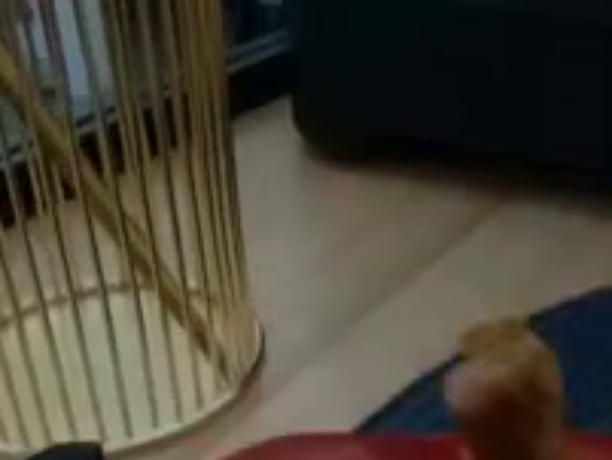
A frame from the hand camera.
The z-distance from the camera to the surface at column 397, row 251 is 29.2 cm.
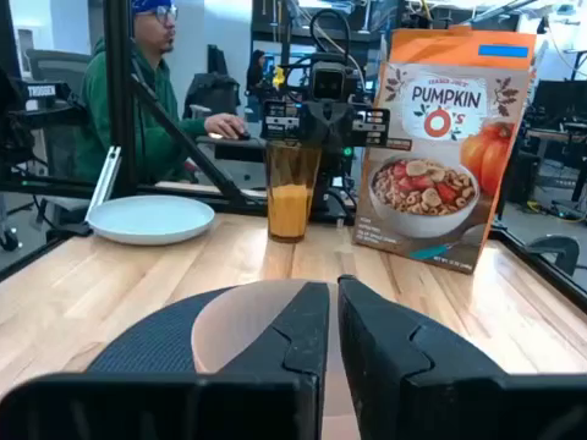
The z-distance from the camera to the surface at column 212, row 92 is 387.0 cm.
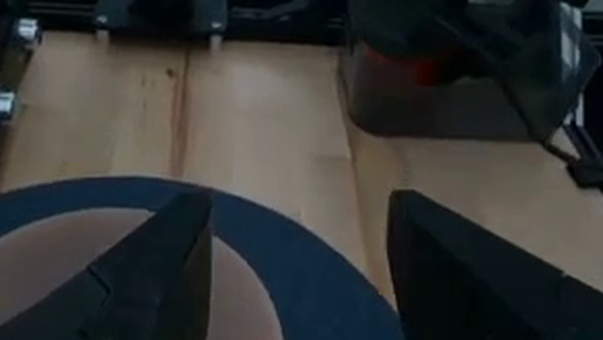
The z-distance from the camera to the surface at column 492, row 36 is 49.0 cm.
